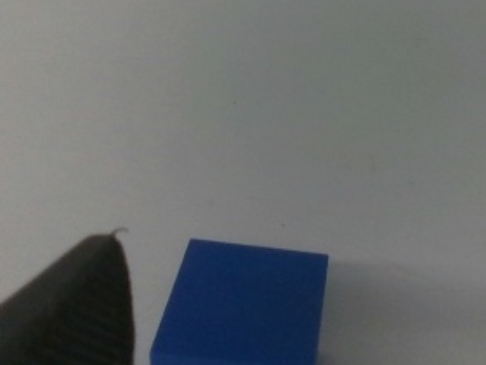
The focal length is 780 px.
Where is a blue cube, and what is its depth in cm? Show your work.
Pixel: (242, 317)
Endpoints: (164, 316), (317, 334)
Size in the image = √((317 - 164)² + (334 - 316)²) = 154 px
Physical size ≈ 5.0 cm
Distance = focal length · physical size / size in the image = 780 · 5.0 / 154 = 25.3 cm
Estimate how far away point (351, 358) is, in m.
0.308
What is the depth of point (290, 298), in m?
0.265
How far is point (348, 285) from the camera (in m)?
0.340
